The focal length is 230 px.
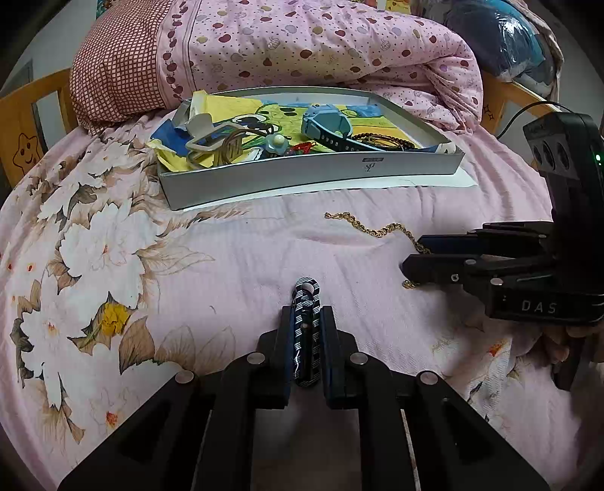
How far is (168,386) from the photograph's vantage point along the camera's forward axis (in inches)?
2.35

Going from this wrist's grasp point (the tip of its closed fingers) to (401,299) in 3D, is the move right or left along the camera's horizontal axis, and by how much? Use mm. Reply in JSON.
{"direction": "right", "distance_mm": 61}

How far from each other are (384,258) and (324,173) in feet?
0.30

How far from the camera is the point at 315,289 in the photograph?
12.8cm

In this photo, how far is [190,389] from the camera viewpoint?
0.198ft

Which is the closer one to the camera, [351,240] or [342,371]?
[342,371]

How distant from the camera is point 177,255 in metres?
0.14

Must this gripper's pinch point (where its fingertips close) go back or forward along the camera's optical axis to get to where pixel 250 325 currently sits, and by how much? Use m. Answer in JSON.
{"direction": "back", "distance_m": 0.018}

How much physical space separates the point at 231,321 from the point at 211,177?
0.11 m

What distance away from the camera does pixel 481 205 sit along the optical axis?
0.22 metres

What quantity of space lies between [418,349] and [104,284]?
0.20 meters

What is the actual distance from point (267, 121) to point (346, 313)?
28.9cm

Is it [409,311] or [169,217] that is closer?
[409,311]

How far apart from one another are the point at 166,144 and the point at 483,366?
1.028 ft

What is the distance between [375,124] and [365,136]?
0.09 meters

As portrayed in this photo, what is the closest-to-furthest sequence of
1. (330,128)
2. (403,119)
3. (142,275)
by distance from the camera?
(142,275) < (330,128) < (403,119)

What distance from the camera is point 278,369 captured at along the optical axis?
2.99 inches

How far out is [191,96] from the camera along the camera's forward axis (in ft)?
1.05

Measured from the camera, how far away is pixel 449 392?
0.182 feet

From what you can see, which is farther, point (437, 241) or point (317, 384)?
point (437, 241)

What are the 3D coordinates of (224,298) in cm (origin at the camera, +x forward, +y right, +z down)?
(12.1, -4.3, 2.4)

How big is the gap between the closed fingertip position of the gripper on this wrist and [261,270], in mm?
36

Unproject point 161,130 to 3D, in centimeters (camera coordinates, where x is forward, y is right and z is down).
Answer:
(17.7, -14.3, -12.6)

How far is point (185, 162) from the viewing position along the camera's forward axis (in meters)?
0.19

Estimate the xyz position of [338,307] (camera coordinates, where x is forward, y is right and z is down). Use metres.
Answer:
(0.126, 0.020, 0.029)

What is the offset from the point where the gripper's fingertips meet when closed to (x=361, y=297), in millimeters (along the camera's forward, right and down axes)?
(1, 35, -10)

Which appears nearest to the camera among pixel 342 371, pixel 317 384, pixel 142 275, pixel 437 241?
pixel 342 371
